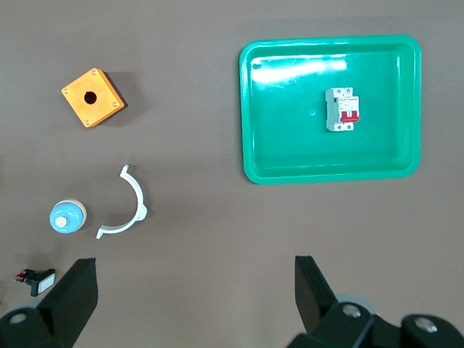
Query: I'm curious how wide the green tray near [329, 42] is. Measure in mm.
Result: about 335 mm
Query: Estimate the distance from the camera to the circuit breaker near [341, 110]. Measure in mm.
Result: about 576 mm
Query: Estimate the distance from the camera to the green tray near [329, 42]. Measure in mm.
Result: about 609 mm
